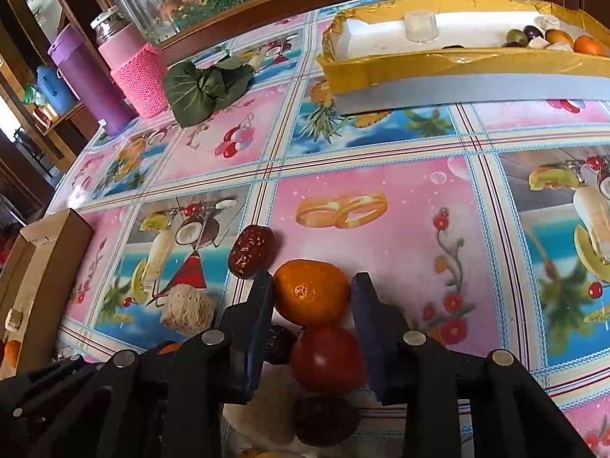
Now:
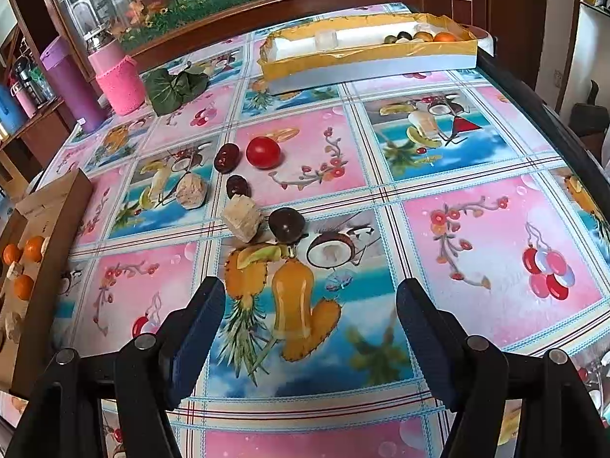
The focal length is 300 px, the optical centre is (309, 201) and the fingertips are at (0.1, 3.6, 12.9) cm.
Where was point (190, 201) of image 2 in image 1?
[183, 331]
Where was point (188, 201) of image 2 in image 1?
[181, 330]
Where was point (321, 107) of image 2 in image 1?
[427, 155]
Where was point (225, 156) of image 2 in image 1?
[248, 255]
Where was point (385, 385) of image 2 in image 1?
out of view
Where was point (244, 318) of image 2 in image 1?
out of view
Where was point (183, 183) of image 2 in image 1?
[174, 299]
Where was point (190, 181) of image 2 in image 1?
[181, 304]
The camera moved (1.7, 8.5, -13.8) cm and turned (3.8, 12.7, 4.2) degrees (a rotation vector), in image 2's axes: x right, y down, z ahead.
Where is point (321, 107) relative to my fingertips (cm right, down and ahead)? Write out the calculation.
In image 1: (427, 155)
Lens distortion: small
Without the rotation = (427, 155) rotated by (-3.8, -12.7, -4.2) degrees = (352, 172)
Disparity in y = 172 - 107 = 65 px
Pixels from centre = 172 - 201 = -29 px
Depth = (focal length * move down - pixels from centre * move ahead) / disparity = (300 * 8.5 - (-29) * (-13.8)) / 65 = (2550 - 400.2) / 65 = 2149.8 / 65 = 33.1 cm
Right of the camera ≈ 1.3 cm
Down from the camera ≈ -10.7 cm
From the fingertips = (right, down, depth) - fingertips = (1.3, -10.7, 33.1) - (0.1, 3.6, 12.9) = (1.2, -14.3, 20.2) cm
Would closing now pinch that exact spot? no
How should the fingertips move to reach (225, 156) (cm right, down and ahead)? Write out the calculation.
In image 1: (248, 255)
Lens distortion: small
Without the rotation = (248, 255) rotated by (-3.8, -12.7, -4.2) degrees = (178, 288)
Disparity in y = 288 - 156 = 132 px
Pixels from centre = 288 - 201 = 87 px
Depth = (focal length * move down - pixels from centre * move ahead) / disparity = (300 * 8.5 - 87 * (-13.8)) / 132 = (2550 - (-1200.6)) / 132 = 3750.6 / 132 = 28.4 cm
Right of the camera ≈ -8.2 cm
Down from the camera ≈ -4.4 cm
From the fingertips = (right, down, depth) - fingertips = (-8.2, -4.4, 28.4) - (0.1, 3.6, 12.9) = (-8.3, -8.0, 15.5) cm
Would closing now pinch that exact spot? no
